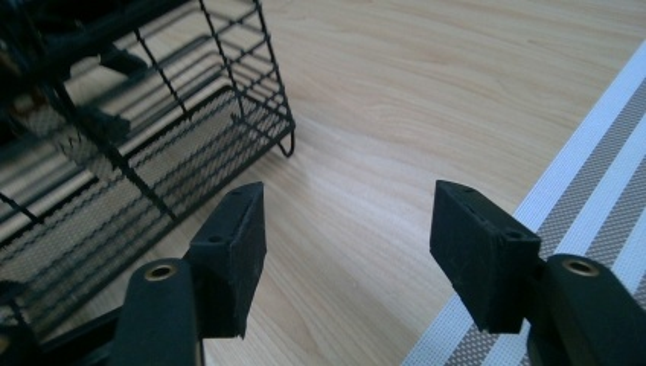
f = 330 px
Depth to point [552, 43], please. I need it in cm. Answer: 27.3 cm
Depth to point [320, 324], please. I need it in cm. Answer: 16.8 cm
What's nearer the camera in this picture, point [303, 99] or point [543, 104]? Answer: point [543, 104]
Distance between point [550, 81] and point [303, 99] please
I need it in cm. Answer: 19.0 cm
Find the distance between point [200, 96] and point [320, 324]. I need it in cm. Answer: 24.3 cm
